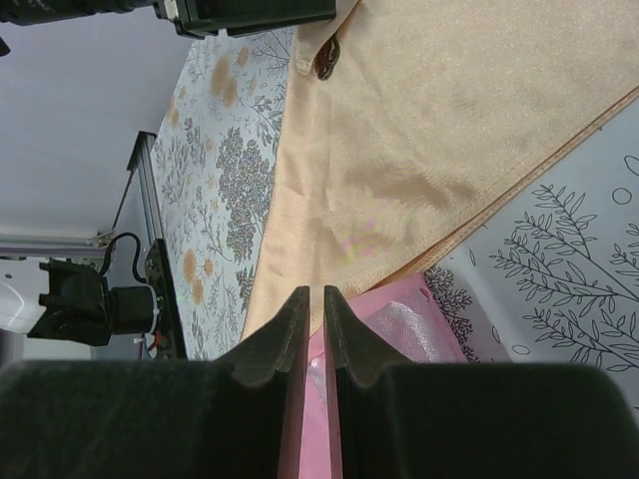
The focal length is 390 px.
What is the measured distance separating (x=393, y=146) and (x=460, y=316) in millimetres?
105

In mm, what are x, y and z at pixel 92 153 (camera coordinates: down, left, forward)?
(-153, 384, 657)

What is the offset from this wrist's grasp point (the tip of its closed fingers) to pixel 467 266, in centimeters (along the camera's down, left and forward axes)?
(-0.8, -7.3, 4.2)

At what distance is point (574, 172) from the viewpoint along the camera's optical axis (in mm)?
157

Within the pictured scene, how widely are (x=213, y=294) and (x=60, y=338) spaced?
7.45 inches

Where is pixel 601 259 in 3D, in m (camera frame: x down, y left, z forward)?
(0.006, -0.108, 0.148)

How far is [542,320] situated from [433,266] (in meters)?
0.059

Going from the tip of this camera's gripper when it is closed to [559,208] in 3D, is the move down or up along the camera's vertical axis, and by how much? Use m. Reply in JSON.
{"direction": "up", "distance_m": 0.034}

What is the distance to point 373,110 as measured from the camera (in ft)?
0.808

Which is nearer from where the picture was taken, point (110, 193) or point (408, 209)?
point (408, 209)

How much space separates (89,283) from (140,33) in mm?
338

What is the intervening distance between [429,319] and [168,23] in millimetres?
547

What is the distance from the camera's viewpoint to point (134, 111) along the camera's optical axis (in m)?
0.619

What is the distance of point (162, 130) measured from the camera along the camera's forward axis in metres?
0.590

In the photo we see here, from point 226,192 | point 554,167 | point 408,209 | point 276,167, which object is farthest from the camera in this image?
point 226,192

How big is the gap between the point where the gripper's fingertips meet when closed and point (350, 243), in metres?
0.110

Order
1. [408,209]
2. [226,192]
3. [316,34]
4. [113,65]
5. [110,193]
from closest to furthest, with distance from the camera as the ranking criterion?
[408,209] < [316,34] < [226,192] < [113,65] < [110,193]

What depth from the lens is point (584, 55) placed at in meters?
0.156

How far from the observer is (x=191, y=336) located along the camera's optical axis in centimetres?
44.9

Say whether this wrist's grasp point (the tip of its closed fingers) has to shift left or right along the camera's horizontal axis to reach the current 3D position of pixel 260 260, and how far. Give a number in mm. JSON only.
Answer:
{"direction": "left", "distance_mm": 45}

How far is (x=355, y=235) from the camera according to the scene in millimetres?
252

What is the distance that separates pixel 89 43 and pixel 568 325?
0.616m

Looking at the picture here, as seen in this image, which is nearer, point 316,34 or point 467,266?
point 467,266

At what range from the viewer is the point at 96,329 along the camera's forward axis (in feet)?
1.488

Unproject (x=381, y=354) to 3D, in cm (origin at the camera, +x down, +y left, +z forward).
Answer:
(2.3, -1.3, 8.2)

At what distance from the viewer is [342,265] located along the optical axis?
260 millimetres
